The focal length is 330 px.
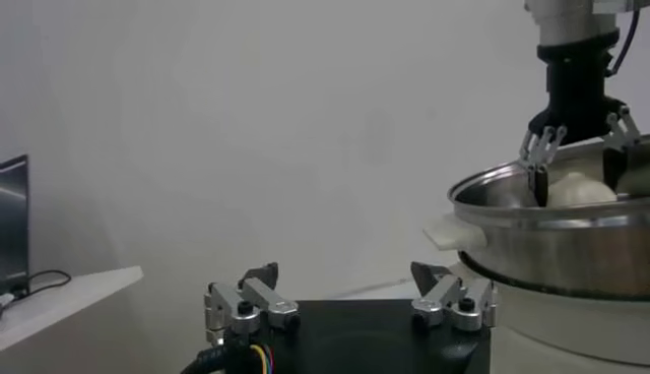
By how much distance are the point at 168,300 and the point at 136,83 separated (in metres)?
0.476

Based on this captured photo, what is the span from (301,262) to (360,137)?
0.964 ft

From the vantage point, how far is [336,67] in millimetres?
657

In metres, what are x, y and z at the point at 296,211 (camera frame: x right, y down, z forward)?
(-0.068, 0.046, 0.706)

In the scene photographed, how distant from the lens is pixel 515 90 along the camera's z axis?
64.4 centimetres

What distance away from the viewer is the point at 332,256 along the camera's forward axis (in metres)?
0.718

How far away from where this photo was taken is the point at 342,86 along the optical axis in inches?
26.04

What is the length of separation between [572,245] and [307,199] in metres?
0.508

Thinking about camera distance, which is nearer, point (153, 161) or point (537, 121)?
point (537, 121)

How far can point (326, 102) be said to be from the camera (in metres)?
0.668

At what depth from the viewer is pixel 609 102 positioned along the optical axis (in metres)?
0.339

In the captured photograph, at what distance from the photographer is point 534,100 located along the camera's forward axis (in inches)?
25.37

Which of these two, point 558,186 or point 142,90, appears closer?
point 558,186

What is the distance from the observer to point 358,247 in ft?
2.335

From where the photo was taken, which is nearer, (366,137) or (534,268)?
(534,268)

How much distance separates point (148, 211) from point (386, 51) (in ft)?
1.973

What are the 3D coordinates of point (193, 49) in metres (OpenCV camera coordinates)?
(-0.271, -0.283, 0.667)

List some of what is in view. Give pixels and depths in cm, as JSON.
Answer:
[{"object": "bun", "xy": [579, 189], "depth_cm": 39.1}]
